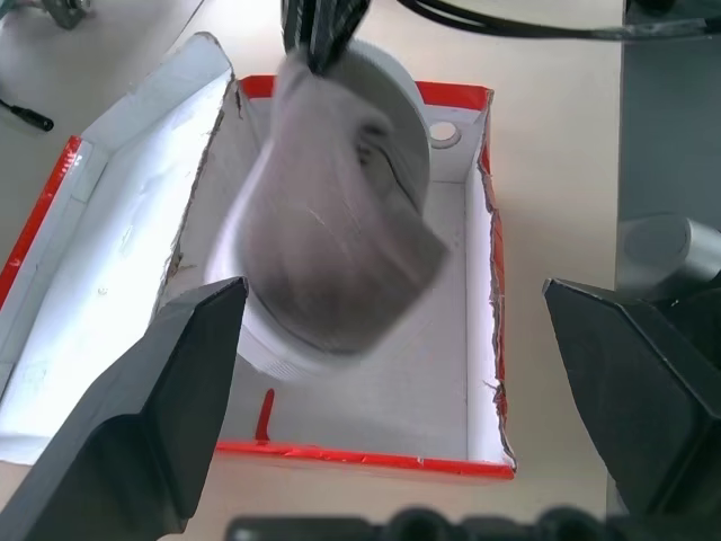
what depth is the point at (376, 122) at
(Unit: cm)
15.0 cm
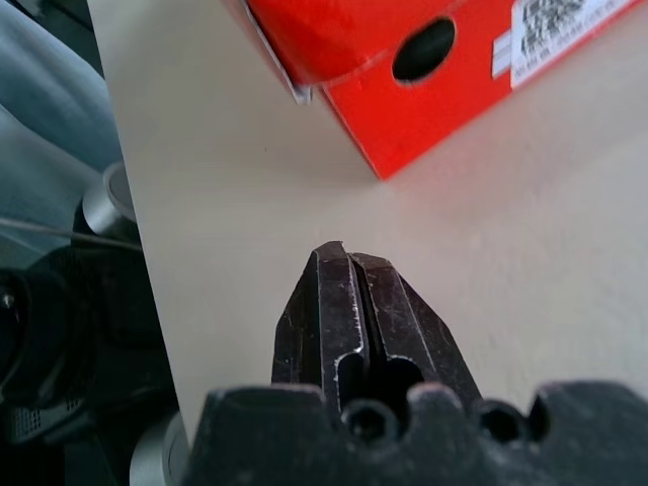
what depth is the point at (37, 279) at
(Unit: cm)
27.0 cm
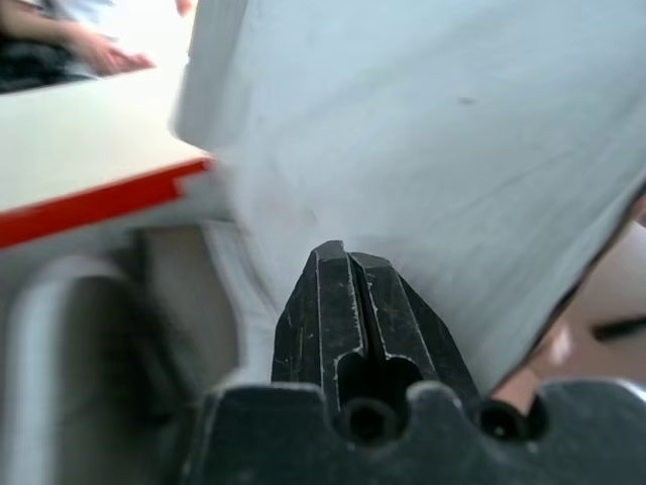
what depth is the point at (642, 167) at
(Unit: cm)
7.7 cm
